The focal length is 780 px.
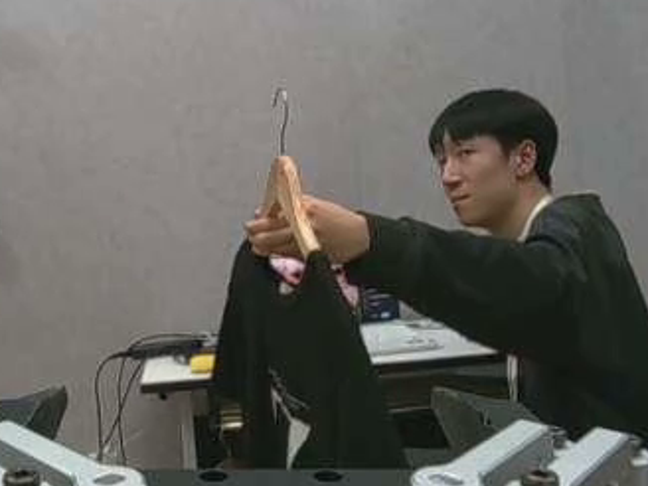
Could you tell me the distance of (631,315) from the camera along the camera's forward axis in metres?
1.253

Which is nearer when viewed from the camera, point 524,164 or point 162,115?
point 524,164

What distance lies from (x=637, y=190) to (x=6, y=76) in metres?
1.698

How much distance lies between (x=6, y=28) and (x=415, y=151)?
3.976 ft

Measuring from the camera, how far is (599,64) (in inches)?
85.22

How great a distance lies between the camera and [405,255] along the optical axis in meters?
0.923

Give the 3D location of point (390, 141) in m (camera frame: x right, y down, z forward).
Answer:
(0.186, -0.294, 2.260)

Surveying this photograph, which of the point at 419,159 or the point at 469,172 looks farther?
the point at 419,159

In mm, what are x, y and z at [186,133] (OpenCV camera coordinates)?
(-388, -312, 2159)

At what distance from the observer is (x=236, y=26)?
2169 mm

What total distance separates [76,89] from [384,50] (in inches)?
34.81

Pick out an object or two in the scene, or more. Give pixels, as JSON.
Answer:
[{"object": "pale wooden hanger", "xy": [283, 196]}]

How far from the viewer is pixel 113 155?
6.978 ft

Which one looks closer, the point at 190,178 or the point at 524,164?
the point at 524,164

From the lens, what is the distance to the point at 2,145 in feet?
6.800

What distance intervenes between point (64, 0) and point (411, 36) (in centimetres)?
99.4

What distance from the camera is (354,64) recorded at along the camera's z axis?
2231mm

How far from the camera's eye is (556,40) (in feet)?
7.635
